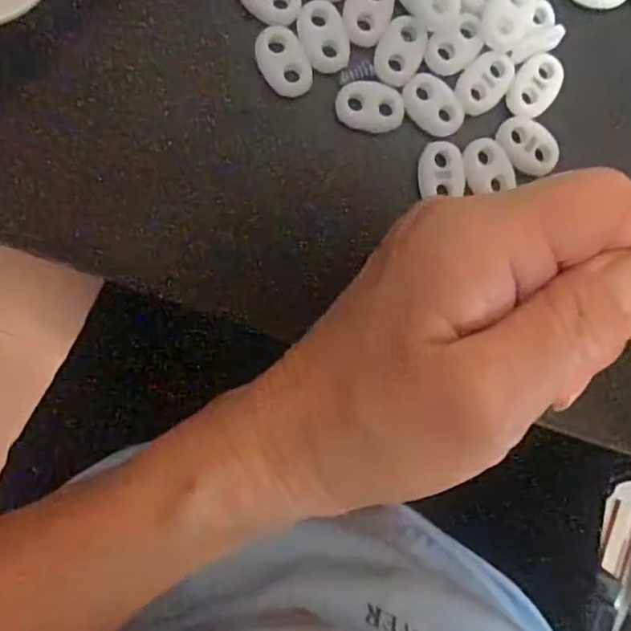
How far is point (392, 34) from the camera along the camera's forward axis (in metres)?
0.210

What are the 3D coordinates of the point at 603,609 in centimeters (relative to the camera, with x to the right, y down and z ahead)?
(28.7, 29.3, 64.2)

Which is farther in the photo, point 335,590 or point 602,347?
point 335,590

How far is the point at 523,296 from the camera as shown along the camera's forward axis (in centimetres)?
15.1

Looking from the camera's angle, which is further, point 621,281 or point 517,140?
point 517,140

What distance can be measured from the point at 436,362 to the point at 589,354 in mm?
36

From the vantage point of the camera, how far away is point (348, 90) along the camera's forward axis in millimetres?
212

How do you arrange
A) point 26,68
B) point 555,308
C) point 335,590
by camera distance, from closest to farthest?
point 555,308 < point 26,68 < point 335,590

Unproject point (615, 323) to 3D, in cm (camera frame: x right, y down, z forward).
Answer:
(7.0, 0.2, 15.1)

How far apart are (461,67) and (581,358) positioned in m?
0.116

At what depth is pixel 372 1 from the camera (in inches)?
8.28

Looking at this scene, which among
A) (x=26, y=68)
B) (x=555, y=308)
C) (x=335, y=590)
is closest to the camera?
(x=555, y=308)

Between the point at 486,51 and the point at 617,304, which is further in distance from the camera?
the point at 486,51

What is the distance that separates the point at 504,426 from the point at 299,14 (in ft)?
0.477

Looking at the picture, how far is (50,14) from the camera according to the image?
205mm

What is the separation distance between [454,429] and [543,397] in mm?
22

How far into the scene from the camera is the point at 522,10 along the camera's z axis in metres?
0.209

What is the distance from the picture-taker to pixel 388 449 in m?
0.148

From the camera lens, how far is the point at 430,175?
0.213 metres

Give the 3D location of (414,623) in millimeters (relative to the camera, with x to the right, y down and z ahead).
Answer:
(42, 132, 275)

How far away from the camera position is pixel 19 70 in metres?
0.207

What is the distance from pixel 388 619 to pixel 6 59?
25.3cm

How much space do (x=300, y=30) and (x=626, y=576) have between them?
0.727 metres
